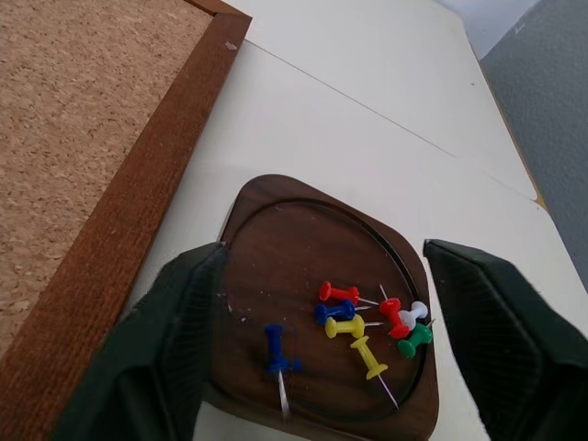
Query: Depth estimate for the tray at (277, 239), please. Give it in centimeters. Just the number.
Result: 14.5
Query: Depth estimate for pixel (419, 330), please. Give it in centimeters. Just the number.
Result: 14.8
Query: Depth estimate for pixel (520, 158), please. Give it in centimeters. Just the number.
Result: 36.3
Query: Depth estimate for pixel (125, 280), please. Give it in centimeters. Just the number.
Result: 9.8
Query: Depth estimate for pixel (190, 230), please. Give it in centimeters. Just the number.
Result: 12.9
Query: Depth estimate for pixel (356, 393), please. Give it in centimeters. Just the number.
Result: 12.6
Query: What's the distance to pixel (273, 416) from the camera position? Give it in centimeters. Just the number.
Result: 10.8
